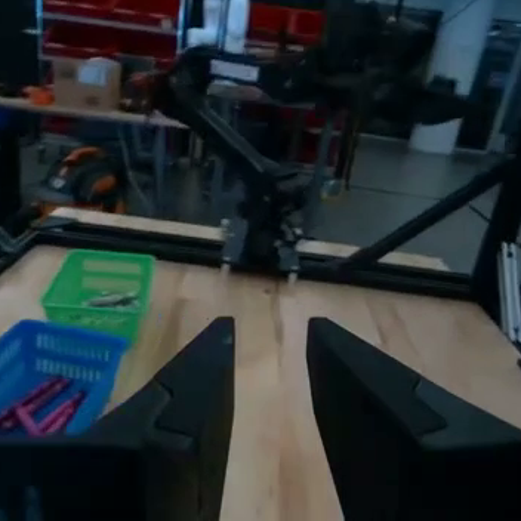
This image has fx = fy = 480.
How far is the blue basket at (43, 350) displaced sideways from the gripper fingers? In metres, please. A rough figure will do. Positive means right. -0.20
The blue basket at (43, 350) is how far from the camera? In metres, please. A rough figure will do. 0.47
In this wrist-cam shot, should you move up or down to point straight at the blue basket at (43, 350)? down
